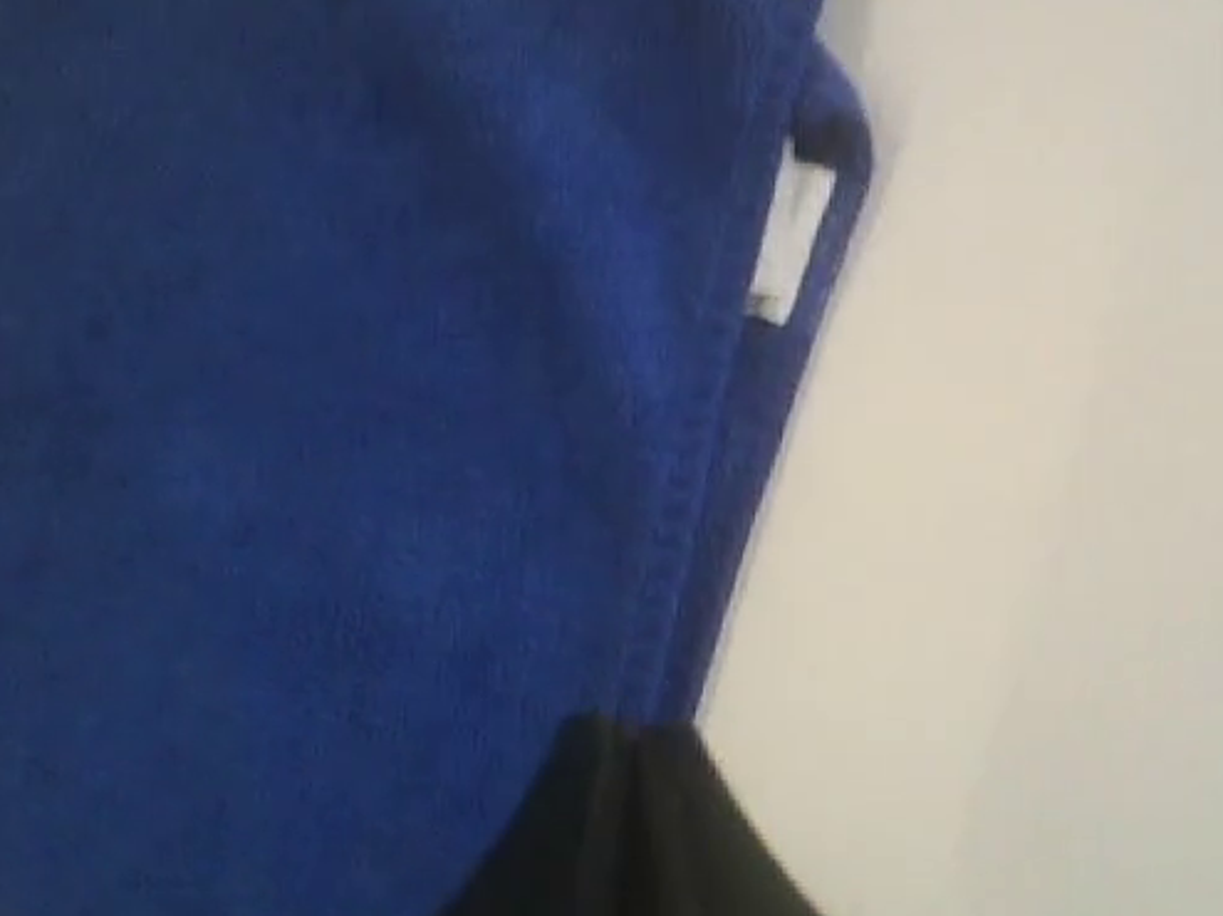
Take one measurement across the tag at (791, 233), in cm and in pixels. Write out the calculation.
Physical size ≈ 2.5 cm
Edges: (770, 320), (809, 164)
Size in pixels = √((809 − 770)² + (320 − 164)²) = 161 px
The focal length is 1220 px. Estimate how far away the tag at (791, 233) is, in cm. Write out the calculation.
Depth = focal length × physical size ÷ size in pixels = 1220 × 2.5 ÷ 161 = 18.9 cm
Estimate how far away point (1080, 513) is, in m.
0.186
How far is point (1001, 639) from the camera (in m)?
0.187
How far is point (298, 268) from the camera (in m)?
0.205
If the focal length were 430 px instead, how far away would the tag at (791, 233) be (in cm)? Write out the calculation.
Depth = focal length × physical size ÷ size in pixels = 430 × 2.5 ÷ 161 = 6.7 cm
